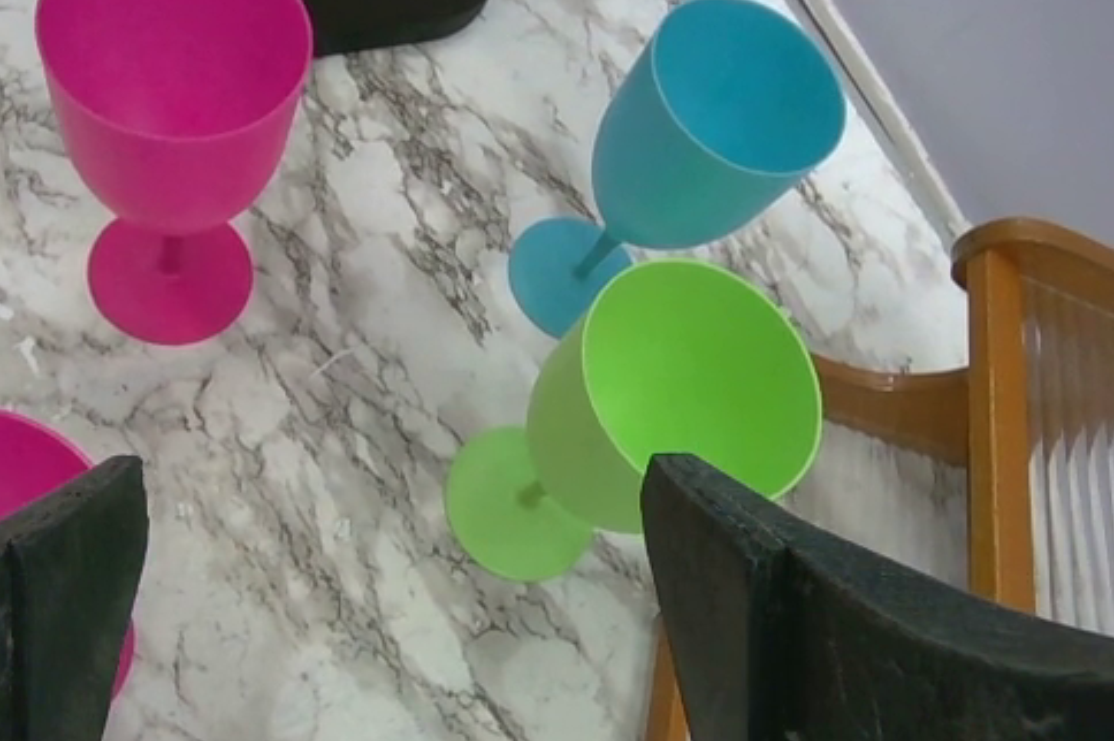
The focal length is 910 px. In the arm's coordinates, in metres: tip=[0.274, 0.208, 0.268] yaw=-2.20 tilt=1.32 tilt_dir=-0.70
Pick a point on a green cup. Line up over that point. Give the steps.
Green cup: pixel (680, 364)
Going straight down, the gripper lands at: (247, 651)
Offset right in the image ≈ 0.138 m
Offset up in the image ≈ 0.089 m
Image right, in the arm's axes = (cos(yaw), sin(yaw)) = (cos(-2.20), sin(-2.20)) = (-0.589, -0.808)
Image up, in the arm's axes = (-sin(yaw), cos(yaw)) = (0.808, -0.589)
Move = offset right × image right + offset up × image up = 0.138 × (-0.589, -0.808) + 0.089 × (0.808, -0.589) = (-0.009, -0.164) m
New position = tip + move = (0.274, 0.208) + (-0.009, -0.164) = (0.265, 0.044) m
Distance to move = √((-0.009)² + (-0.164)²) = 0.164 m
Lined up to begin with (within 0.02 m)? 0.164 ≥ 0.02, so no
